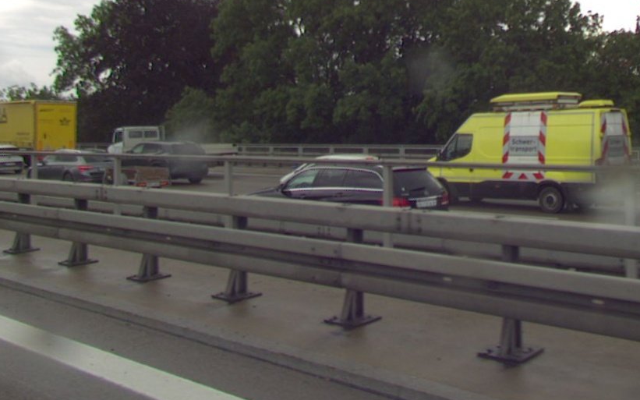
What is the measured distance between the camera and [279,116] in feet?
175

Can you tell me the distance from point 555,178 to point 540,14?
26.0 m

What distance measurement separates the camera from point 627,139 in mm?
18399

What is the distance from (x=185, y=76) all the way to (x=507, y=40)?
1543 inches

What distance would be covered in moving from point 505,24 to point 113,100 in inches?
1508

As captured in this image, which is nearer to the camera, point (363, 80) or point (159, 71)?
point (363, 80)

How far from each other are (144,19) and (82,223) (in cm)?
6007

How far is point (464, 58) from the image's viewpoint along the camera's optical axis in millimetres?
46804

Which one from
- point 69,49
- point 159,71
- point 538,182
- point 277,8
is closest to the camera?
point 538,182

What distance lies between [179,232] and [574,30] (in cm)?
3713

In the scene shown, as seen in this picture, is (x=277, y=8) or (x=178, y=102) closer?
(x=277, y=8)

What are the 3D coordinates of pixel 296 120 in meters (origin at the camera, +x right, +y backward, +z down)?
(-1.51, -51.99, -5.15)

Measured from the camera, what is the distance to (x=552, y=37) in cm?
4301

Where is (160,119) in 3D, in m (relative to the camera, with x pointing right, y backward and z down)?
(-14.55, -72.71, -7.21)

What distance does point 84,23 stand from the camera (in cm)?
7998

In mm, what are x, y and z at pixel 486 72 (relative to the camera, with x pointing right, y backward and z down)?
(9079, -41460, -6735)

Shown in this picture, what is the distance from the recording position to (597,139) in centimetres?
1816

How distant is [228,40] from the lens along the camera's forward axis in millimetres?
60998

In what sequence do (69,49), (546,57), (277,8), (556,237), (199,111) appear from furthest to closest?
1. (69,49)
2. (199,111)
3. (277,8)
4. (546,57)
5. (556,237)

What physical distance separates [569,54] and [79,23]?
55.3m

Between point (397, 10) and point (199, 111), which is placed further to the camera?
point (199, 111)

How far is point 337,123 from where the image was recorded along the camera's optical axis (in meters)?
57.6

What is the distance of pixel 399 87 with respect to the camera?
155 feet
